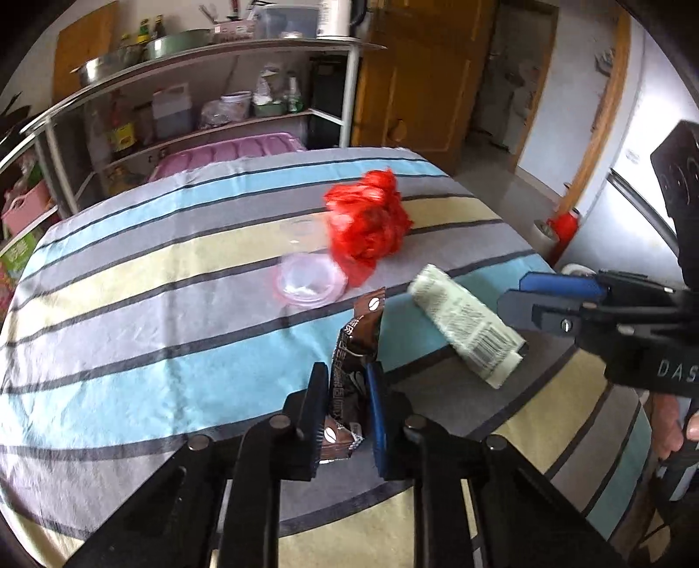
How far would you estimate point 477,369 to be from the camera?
0.448 ft

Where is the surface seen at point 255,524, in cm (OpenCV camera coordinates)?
(-2.0, 4.8, 4.1)

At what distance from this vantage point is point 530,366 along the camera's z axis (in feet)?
0.474

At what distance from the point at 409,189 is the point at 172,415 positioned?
289 mm

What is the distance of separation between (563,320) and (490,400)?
6.5 cm

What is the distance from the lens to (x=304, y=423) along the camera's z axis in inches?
3.10

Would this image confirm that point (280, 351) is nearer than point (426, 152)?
Yes

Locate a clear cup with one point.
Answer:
[308,284]

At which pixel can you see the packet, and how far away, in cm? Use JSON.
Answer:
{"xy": [467, 323], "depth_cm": 14.3}

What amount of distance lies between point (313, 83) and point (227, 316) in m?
1.250

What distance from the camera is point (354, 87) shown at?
727 mm

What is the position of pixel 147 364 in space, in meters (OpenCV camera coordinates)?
(-0.113, 0.036, 0.120)

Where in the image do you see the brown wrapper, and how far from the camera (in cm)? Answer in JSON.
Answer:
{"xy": [356, 345], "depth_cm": 12.0}

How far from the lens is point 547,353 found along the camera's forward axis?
151mm

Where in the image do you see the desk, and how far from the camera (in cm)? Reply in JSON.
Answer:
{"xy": [131, 314], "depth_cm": 13.8}

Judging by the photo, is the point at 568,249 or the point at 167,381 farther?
the point at 568,249

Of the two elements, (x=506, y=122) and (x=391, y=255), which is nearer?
(x=391, y=255)

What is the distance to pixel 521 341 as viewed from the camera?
0.126 m

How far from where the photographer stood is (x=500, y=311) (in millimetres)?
119

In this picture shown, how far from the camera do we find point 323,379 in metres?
0.106

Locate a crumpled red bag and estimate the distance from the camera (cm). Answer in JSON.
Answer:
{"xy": [369, 223], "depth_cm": 14.8}

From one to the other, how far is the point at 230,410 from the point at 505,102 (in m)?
3.972
